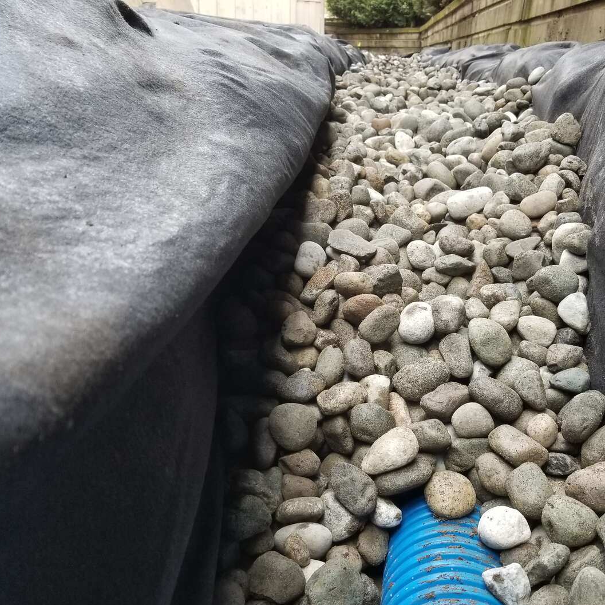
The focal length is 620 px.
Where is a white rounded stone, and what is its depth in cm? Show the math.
Location: (503, 528)
Edge pixels: (477, 526), (530, 529)
Apparent size = √((530 − 477)² + (529 − 526)²) = 53 px
Physical size ≈ 4.9 cm
Depth = focal length × physical size / apparent size = 620 × 4.9 / 53 = 57.3 cm
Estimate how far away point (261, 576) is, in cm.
56.3
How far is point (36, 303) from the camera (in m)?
0.309
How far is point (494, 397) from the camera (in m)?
0.666
